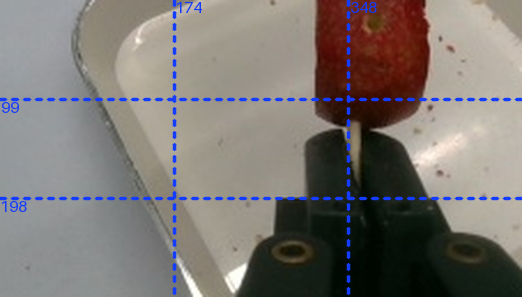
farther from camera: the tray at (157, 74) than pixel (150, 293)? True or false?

true

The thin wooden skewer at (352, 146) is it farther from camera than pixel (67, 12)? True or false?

false

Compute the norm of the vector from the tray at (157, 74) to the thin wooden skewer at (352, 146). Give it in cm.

9.3 centimeters

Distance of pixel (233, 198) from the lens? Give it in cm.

14.9 centimeters

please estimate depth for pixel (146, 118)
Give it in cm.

16.1 centimeters

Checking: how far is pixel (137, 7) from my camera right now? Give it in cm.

17.3 centimeters

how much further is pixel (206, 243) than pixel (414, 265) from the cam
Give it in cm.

7.0 centimeters

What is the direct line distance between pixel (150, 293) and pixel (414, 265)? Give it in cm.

8.8 centimeters

